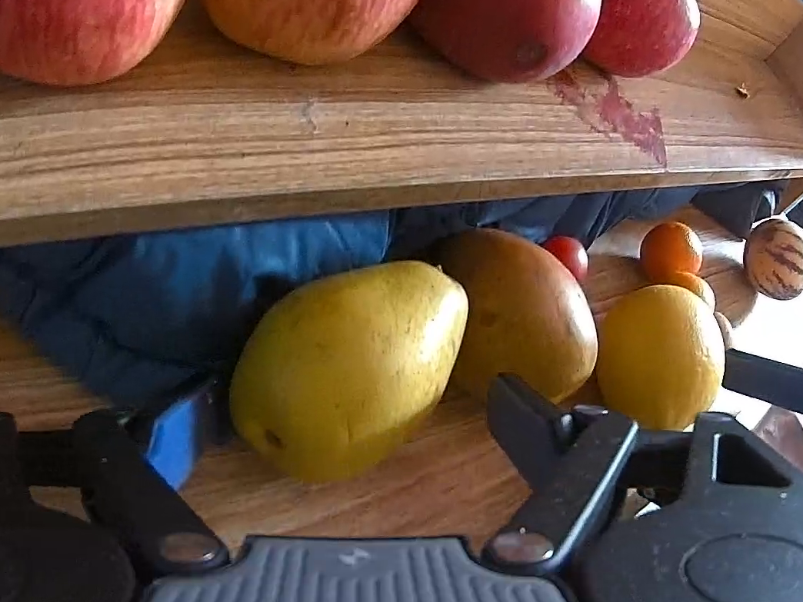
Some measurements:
estimated width of the yellow-green pear near 351,365	47 millimetres.
the yellow-green pear near 351,365 depth estimate	135 millimetres.
the brown pear near 520,318 range from camera	167 millimetres.
the yellow-green pear near 351,365 length	69 millimetres.
Euclidean the brown pear near 520,318–the yellow-green pear near 351,365	60 millimetres.
